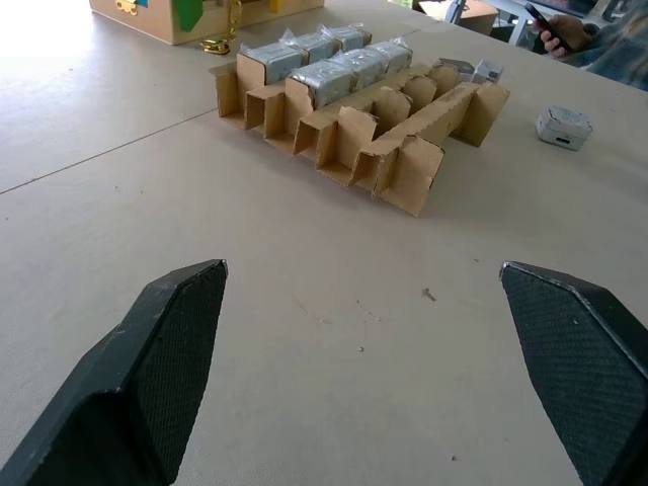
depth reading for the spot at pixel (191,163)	252 millimeters
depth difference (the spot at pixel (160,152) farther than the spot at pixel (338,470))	115 millimeters
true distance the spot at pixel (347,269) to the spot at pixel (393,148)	80 millimeters
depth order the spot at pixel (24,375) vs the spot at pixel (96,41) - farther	the spot at pixel (96,41)
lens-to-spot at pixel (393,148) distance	237 millimeters
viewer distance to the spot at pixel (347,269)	211 millimeters
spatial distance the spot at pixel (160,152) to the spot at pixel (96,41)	182 millimeters
